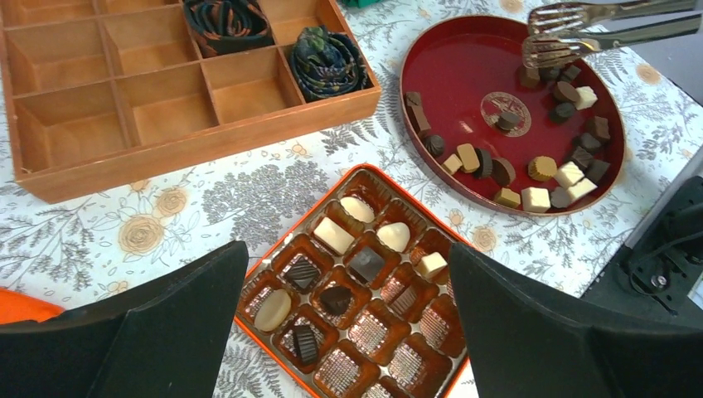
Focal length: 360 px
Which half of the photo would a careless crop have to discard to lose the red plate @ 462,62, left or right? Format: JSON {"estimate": "right"}
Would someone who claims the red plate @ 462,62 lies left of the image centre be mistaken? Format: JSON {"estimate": "yes"}
